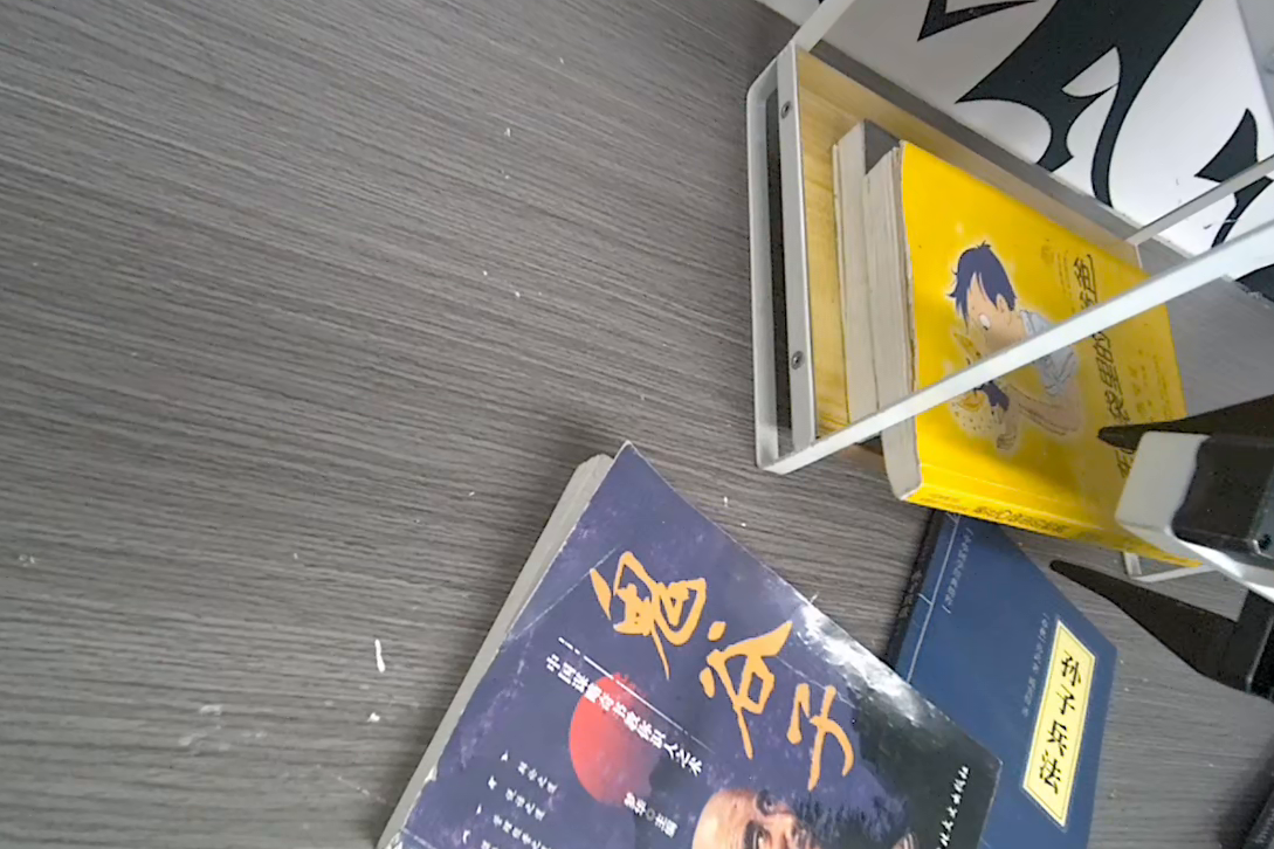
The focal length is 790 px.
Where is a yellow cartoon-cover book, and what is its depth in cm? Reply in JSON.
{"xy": [1011, 460], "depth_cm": 33.1}
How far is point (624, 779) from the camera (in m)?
0.268
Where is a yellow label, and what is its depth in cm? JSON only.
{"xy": [1066, 694], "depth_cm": 39.6}
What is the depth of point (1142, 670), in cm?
45.0
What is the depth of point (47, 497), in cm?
22.5
